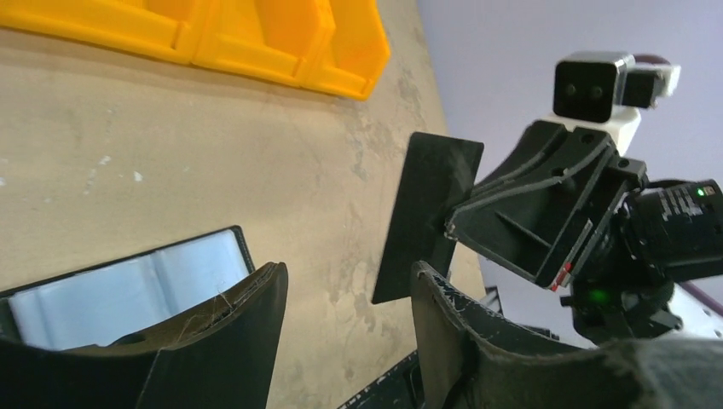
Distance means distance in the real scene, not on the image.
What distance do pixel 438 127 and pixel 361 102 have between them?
10.75 inches

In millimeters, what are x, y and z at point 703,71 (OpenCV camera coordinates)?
(508, -207, 548)

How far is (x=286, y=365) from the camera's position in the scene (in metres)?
0.319

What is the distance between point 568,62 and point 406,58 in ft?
1.568

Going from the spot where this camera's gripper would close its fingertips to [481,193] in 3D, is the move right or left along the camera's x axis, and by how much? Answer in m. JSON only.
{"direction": "right", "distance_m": 0.070}

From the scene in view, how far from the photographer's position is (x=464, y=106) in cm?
77.2

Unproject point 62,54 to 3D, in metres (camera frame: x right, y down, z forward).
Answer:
(-0.197, -0.099, 0.234)

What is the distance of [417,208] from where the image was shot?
175 millimetres

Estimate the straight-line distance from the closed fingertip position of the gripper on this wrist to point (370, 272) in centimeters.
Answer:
30.3

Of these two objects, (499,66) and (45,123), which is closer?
(45,123)

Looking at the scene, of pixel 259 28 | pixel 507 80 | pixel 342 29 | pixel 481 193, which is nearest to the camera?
pixel 481 193

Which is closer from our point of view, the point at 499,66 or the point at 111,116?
the point at 111,116

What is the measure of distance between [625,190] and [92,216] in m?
0.331

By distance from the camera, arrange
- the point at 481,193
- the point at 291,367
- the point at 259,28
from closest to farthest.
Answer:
the point at 481,193, the point at 291,367, the point at 259,28

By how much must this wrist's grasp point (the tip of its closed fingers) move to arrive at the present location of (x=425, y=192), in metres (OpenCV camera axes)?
(0.036, -0.033, 0.025)

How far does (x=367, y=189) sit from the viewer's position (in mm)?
482

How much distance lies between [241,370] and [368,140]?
1.452 ft

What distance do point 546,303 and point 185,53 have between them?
71.0 cm

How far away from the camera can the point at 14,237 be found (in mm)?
197

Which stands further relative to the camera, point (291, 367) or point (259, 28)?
point (259, 28)

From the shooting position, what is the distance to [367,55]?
448 millimetres

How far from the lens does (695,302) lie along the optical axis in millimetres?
317

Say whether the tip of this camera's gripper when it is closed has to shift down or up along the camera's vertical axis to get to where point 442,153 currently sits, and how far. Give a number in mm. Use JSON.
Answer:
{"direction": "up", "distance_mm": 50}

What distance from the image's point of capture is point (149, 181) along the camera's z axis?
0.261 metres

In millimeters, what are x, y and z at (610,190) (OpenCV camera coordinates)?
(150, -11, 223)

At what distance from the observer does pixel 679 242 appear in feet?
0.788

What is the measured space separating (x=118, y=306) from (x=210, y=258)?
2.66 inches
